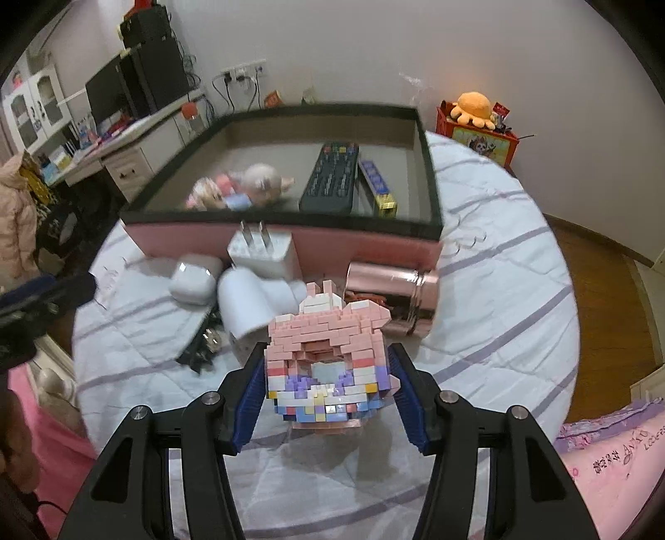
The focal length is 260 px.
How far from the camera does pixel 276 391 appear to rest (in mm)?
94

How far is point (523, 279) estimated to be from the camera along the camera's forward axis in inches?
6.61

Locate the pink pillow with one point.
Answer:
[614,461]

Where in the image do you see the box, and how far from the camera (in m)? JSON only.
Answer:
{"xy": [290, 111], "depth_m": 0.291}

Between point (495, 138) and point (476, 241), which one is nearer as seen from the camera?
point (476, 241)

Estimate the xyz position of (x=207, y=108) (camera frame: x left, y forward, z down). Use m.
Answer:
(0.628, 1.000, -0.923)

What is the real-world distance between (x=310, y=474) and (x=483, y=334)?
140mm

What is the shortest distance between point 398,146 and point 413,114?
0.050 meters

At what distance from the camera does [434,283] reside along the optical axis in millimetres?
133

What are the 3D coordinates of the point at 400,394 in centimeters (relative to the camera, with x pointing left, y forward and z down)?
(-2.8, 9.0, 4.2)

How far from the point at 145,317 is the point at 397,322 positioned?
0.201 metres

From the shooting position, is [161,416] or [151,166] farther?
[151,166]

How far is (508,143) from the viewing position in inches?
27.57

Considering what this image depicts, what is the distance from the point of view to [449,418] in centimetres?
6.5

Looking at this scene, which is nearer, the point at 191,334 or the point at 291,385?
the point at 291,385

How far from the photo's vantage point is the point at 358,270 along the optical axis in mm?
141

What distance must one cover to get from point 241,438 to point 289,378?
33 mm

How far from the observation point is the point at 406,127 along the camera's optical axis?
273 mm

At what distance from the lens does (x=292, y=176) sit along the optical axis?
10.47 inches
